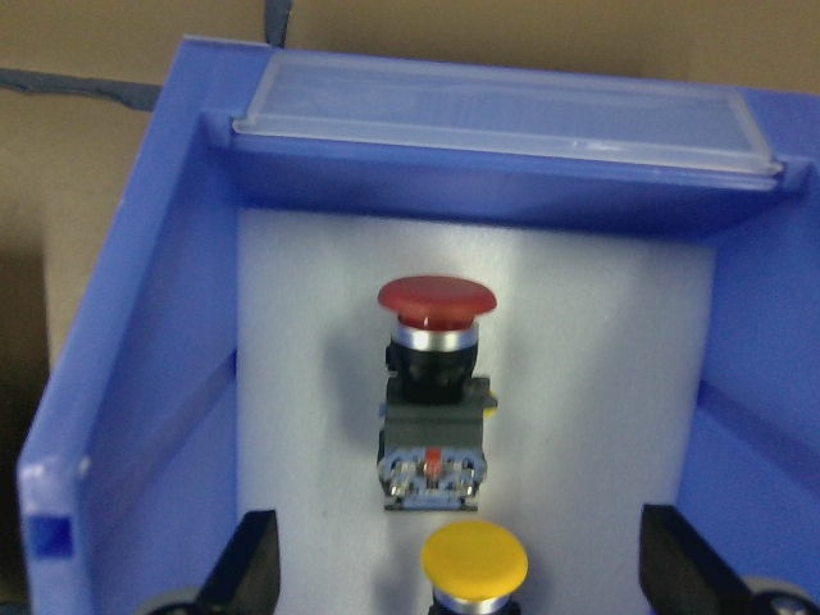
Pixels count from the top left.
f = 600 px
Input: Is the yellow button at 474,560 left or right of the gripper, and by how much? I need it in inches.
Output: right 0.4
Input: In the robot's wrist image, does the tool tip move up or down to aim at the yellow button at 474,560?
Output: down
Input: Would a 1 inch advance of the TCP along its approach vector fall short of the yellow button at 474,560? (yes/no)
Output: yes
